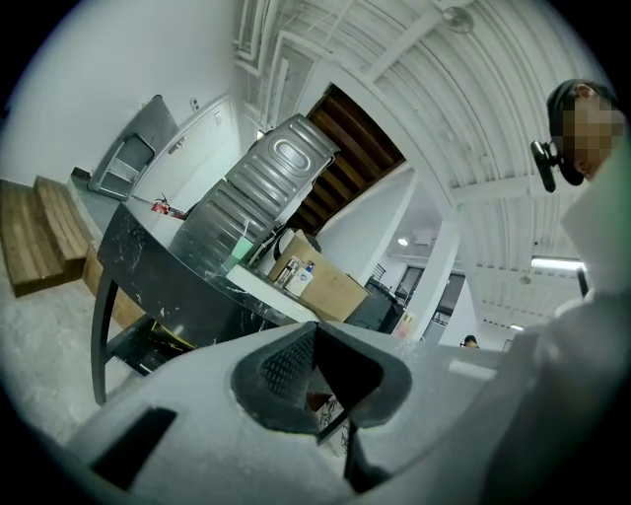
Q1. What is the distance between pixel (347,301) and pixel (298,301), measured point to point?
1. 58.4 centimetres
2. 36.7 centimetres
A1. 2

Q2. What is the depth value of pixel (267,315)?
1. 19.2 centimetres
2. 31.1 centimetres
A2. 2

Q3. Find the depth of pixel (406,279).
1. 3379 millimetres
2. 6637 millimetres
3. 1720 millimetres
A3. 2

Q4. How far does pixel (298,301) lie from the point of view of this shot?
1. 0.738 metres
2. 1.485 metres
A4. 1

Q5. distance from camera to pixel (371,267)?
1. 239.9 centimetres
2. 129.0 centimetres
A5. 2

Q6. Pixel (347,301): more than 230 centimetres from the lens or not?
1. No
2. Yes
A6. 1

